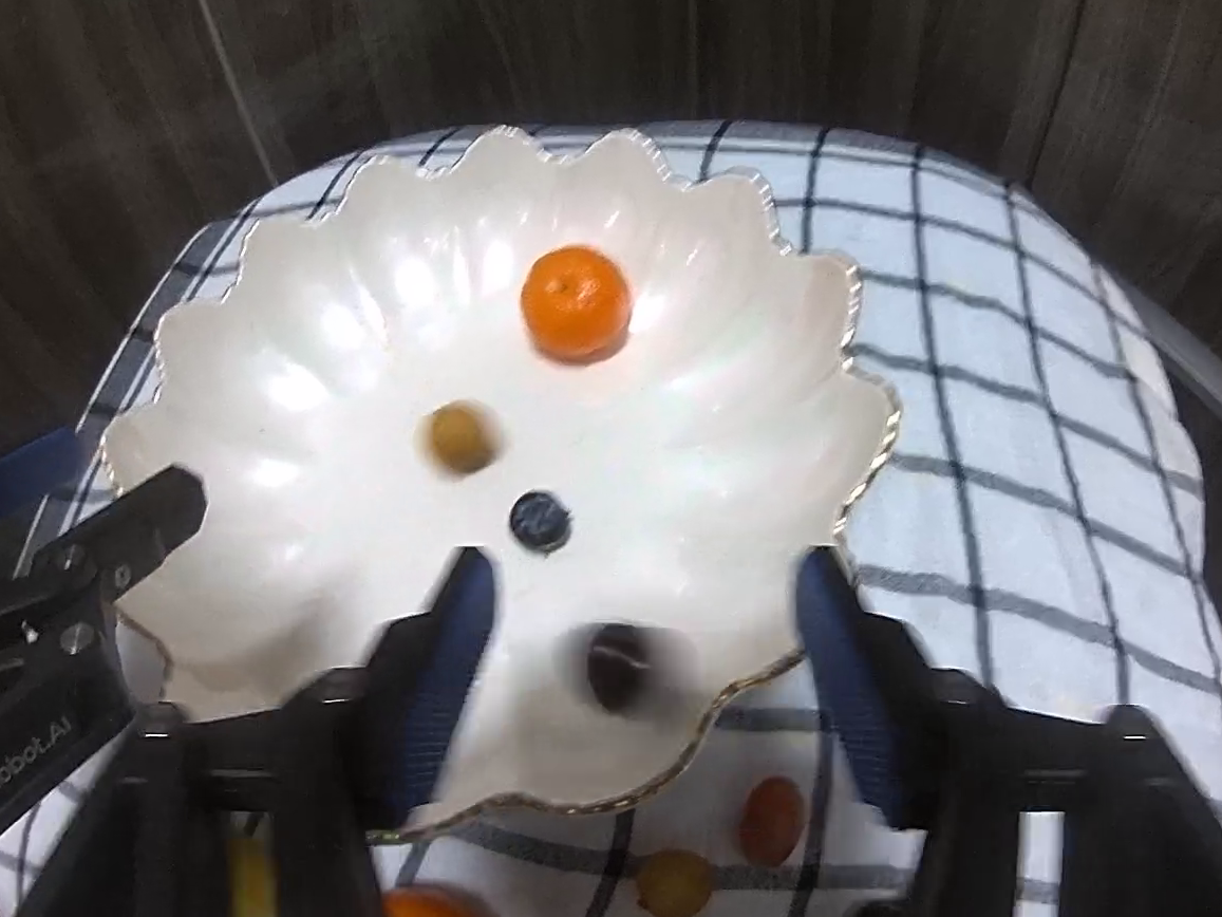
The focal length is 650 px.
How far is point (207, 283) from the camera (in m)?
0.341
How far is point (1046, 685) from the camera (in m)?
0.178
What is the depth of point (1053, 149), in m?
0.367
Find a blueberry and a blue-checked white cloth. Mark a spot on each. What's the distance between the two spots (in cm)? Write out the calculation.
Blueberry: pixel (540, 520), depth ≈ 21.9 cm
Blue-checked white cloth: pixel (1003, 396), depth ≈ 25.8 cm
Gap in the image plane ≈ 20.0 cm
Depth gap = 25.8 - 21.9 = 3.9 cm
Total distance = √(gap in the image plane² + depth gap²) = √(20.0² + 3.9²) = 20.4 cm
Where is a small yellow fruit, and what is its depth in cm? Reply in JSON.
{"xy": [674, 884], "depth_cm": 14.3}
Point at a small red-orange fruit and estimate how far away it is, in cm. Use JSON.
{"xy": [773, 819], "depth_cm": 15.8}
